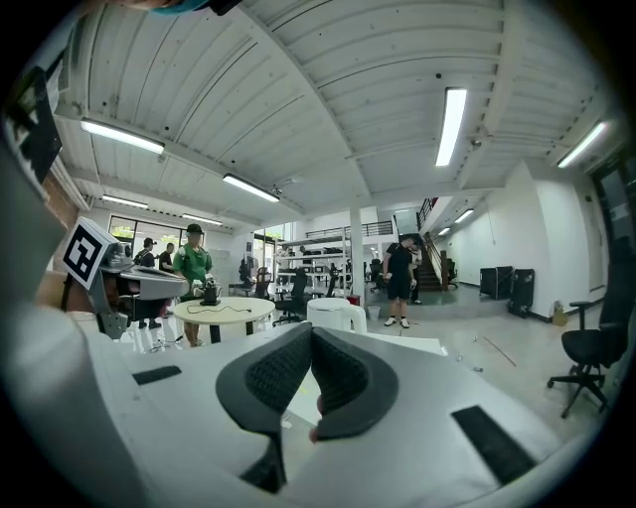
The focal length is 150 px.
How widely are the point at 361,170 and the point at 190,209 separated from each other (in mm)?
4444

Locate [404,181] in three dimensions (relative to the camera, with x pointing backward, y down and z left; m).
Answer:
(-2.500, -1.447, -1.717)

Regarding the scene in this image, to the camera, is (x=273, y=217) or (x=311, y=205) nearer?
(x=311, y=205)

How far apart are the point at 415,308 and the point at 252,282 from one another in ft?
16.99

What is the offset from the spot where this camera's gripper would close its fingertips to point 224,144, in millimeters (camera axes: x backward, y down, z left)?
(-1451, -1555, 1250)

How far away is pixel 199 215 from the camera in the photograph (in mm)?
3714

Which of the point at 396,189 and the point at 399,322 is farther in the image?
the point at 396,189

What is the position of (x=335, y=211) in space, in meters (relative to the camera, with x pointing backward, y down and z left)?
(-3.586, -1.067, -0.454)

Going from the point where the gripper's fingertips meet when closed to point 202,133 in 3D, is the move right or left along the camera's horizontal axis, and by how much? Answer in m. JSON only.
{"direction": "left", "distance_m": 1.436}

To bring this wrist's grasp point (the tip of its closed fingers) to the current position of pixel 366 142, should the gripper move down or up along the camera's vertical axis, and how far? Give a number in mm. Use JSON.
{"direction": "up", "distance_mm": 1563}

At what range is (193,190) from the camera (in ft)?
8.26

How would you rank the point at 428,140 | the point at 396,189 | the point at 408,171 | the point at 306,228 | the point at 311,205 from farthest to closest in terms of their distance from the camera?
the point at 306,228 → the point at 311,205 → the point at 396,189 → the point at 408,171 → the point at 428,140

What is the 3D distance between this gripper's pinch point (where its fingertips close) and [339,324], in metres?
0.31

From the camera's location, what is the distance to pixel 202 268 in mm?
1393

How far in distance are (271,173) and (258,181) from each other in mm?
373

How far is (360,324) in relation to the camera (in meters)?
0.36

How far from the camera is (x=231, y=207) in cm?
359.5

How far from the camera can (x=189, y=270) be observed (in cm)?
126.2

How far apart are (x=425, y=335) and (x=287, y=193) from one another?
3.68 metres

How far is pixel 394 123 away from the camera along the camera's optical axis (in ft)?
4.26

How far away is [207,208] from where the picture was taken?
129.04 inches

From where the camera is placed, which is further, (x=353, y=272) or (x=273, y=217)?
(x=273, y=217)

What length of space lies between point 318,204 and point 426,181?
249.3 centimetres

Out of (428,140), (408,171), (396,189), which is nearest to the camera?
(428,140)

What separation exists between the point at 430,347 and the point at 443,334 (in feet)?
6.87

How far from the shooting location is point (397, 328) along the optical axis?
88.92 inches

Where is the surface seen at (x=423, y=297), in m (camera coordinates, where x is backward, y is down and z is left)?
(-3.330, 1.100, -2.776)
